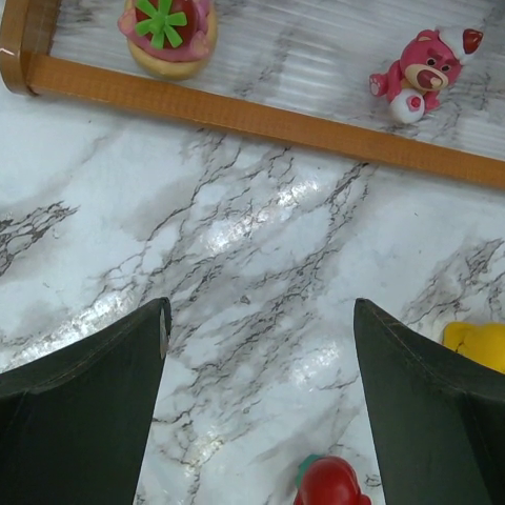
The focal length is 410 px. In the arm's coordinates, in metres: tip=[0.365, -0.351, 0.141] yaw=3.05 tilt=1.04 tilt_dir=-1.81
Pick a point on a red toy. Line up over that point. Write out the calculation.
Red toy: pixel (328, 481)
Going straight down, the gripper lands at: (222, 313)
Gap right in the picture: about 0.056 m
Gap up in the picture: about -0.093 m
Picture right, in the arm's axes = (cos(yaw), sin(yaw)) = (cos(3.05), sin(3.05)) = (-0.996, 0.091)
Picture up, in the arm's axes = (-sin(yaw), cos(yaw)) = (-0.091, -0.996)
Move = gap right * picture right + gap up * picture up = 0.056 * (-0.996, 0.091) + (-0.093) * (-0.091, -0.996) = (-0.047, 0.098) m
New position = tip + move = (0.365, -0.351) + (-0.047, 0.098) = (0.318, -0.253) m
Length of the move = sqrt((-0.047)^2 + 0.098^2) = 0.109 m
Lined up before moving (within 0.02 m)? 0.109 >= 0.02, so no
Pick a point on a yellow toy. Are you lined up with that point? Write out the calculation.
Yellow toy: pixel (493, 344)
Going straight down, the gripper lands at: (222, 313)
Gap right in the picture: about 0.166 m
Gap up in the picture: about -0.020 m
Picture right, in the arm's axes = (cos(yaw), sin(yaw)) = (cos(3.05), sin(3.05)) = (-0.996, 0.091)
Picture up, in the arm's axes = (-sin(yaw), cos(yaw)) = (-0.091, -0.996)
Move = gap right * picture right + gap up * picture up = 0.166 * (-0.996, 0.091) + (-0.020) * (-0.091, -0.996) = (-0.164, 0.035) m
New position = tip + move = (0.365, -0.351) + (-0.164, 0.035) = (0.201, -0.316) m
Length of the move = sqrt((-0.164)^2 + 0.035^2) = 0.168 m
Lined up (within 0.02 m)? 0.168 >= 0.02, so no
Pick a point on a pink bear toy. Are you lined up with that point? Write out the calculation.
Pink bear toy: pixel (428, 65)
Going straight down, the gripper lands at: (222, 313)
Gap right in the picture: about 0.111 m
Gap up in the picture: about 0.146 m
Picture right, in the arm's axes = (cos(yaw), sin(yaw)) = (cos(3.05), sin(3.05)) = (-0.996, 0.091)
Picture up, in the arm's axes = (-sin(yaw), cos(yaw)) = (-0.091, -0.996)
Move = gap right * picture right + gap up * picture up = 0.111 * (-0.996, 0.091) + 0.146 * (-0.091, -0.996) = (-0.124, -0.135) m
New position = tip + move = (0.365, -0.351) + (-0.124, -0.135) = (0.241, -0.486) m
Length of the move = sqrt((-0.124)^2 + (-0.135)^2) = 0.183 m
Lined up (within 0.02 m)? 0.183 >= 0.02, so no
